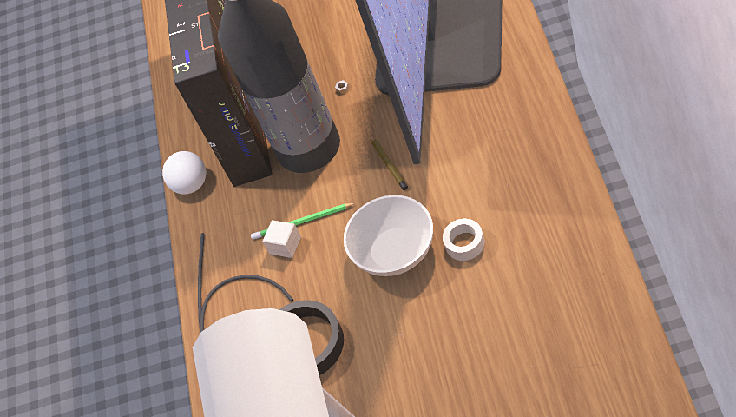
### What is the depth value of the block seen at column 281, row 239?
Approx. 1.52 m.

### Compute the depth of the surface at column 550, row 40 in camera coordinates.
Approx. 2.69 m.

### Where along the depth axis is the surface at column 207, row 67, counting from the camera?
Approx. 1.46 m.

